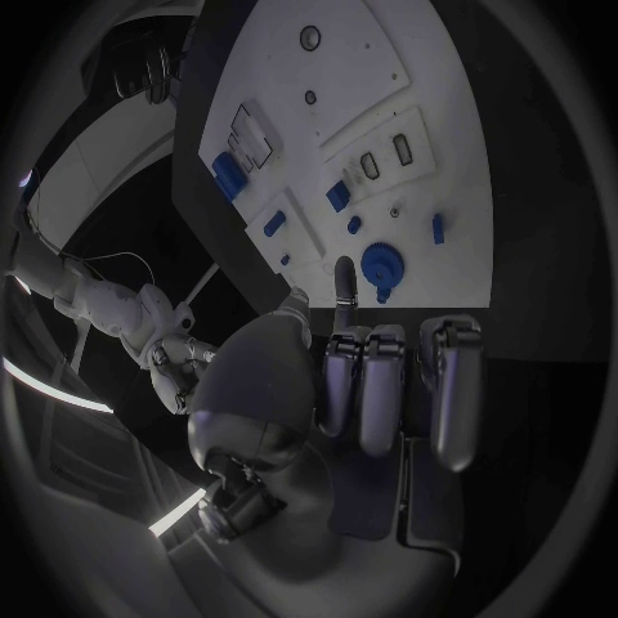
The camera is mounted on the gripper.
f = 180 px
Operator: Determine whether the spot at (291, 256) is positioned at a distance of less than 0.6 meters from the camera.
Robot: Yep.
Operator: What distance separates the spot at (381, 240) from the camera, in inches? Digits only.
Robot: 8.2
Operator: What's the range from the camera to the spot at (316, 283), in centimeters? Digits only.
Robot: 32.8
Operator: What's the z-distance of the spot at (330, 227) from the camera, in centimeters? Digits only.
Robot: 23.5
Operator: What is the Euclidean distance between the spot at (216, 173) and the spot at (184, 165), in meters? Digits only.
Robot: 0.182
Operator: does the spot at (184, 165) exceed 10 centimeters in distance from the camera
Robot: Yep.
